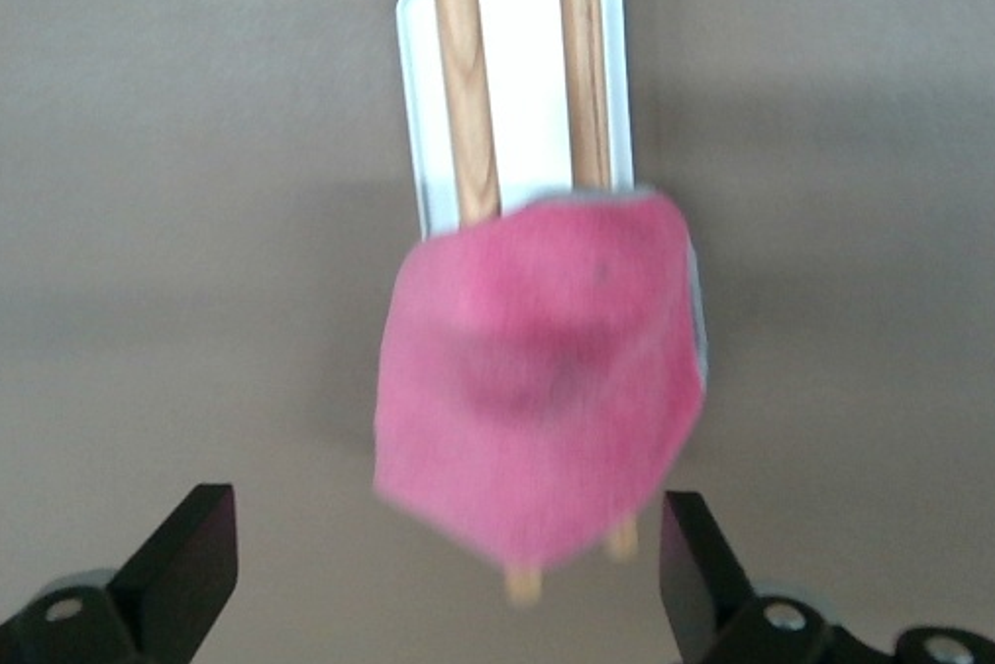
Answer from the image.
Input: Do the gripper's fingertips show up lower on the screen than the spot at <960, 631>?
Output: no
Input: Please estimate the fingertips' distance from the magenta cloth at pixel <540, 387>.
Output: about 4.3 inches
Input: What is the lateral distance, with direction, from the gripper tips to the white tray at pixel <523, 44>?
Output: right by 0.9 inches
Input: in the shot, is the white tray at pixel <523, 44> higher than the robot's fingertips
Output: yes
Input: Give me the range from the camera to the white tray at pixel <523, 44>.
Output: about 14.3 inches
